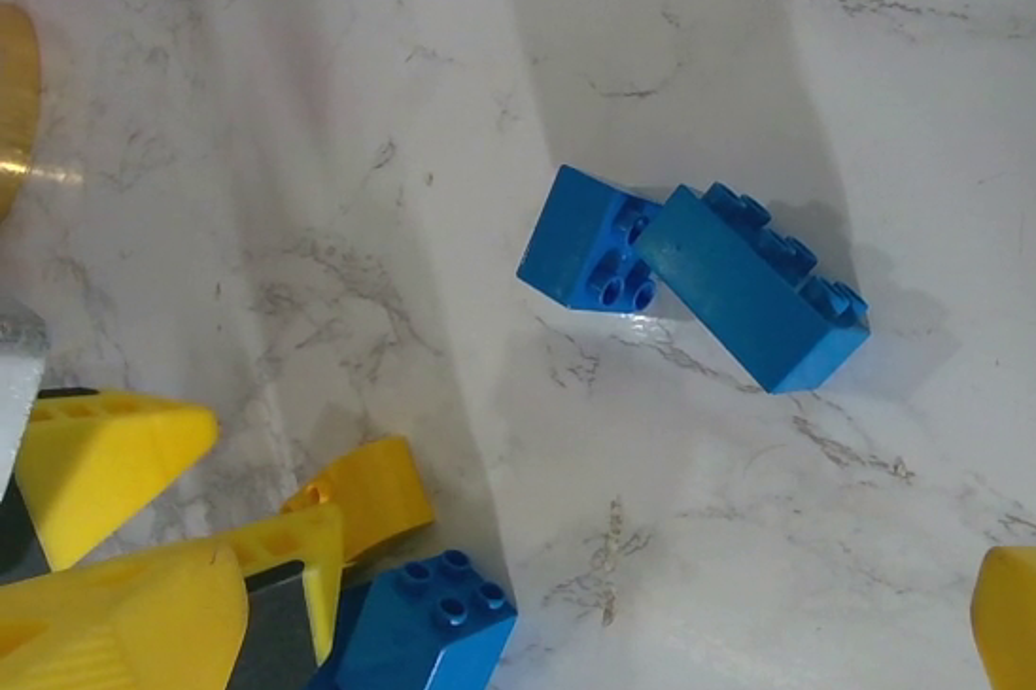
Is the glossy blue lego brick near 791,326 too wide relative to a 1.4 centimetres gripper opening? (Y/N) Y.
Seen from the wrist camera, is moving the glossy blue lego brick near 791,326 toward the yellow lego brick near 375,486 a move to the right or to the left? Left.
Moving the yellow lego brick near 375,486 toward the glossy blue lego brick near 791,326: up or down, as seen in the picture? Up.
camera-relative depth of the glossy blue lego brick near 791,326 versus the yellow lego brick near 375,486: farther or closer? Closer.
